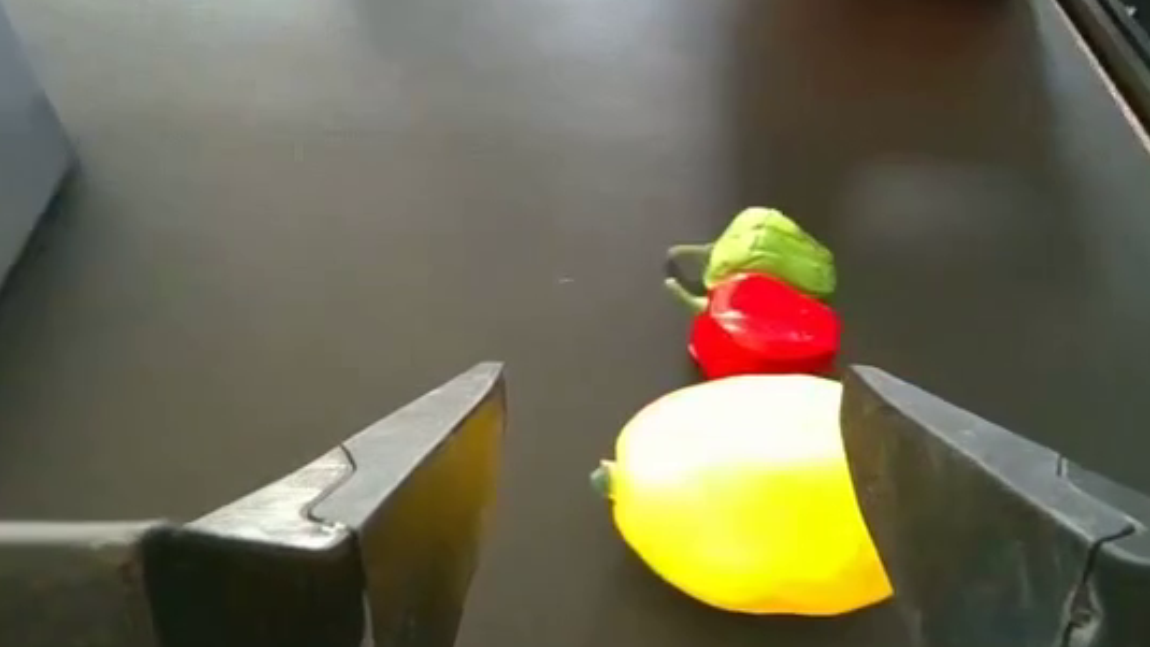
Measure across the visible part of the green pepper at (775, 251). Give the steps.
Real size: about 4.1 cm
Opposite edges: (693, 245), (830, 255)
Size in the image = sqrt((830 - 693)^2 + (255 - 245)^2) = 137 px
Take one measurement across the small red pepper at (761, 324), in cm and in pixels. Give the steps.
Real size: about 3.9 cm
Opposite edges: (692, 327), (838, 321)
Size in the image = sqrt((838 - 692)^2 + (327 - 321)^2) = 146 px
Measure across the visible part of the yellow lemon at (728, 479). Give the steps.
Real size: about 4.7 cm
Opposite edges: (704, 383), (762, 612)
Size in the image = sqrt((762 - 704)^2 + (612 - 383)^2) = 236 px
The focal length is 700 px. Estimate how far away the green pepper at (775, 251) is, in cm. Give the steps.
Distance from the camera = focal length * real size / size in the image = 700 * 4.1 / 137 = 20.9 cm
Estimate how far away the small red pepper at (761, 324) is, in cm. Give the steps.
Distance from the camera = focal length * real size / size in the image = 700 * 3.9 / 146 = 18.7 cm
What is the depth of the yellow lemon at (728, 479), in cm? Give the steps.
Distance from the camera = focal length * real size / size in the image = 700 * 4.7 / 236 = 13.9 cm
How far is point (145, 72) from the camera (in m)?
0.24
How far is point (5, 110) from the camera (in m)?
0.18
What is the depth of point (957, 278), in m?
0.22
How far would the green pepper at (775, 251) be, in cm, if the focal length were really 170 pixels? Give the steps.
Distance from the camera = focal length * real size / size in the image = 170 * 4.1 / 137 = 5.1 cm
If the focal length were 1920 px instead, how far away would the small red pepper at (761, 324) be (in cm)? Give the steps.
Distance from the camera = focal length * real size / size in the image = 1920 * 3.9 / 146 = 51.3 cm
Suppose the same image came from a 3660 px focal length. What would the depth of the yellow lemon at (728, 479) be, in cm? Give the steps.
Distance from the camera = focal length * real size / size in the image = 3660 * 4.7 / 236 = 72.9 cm
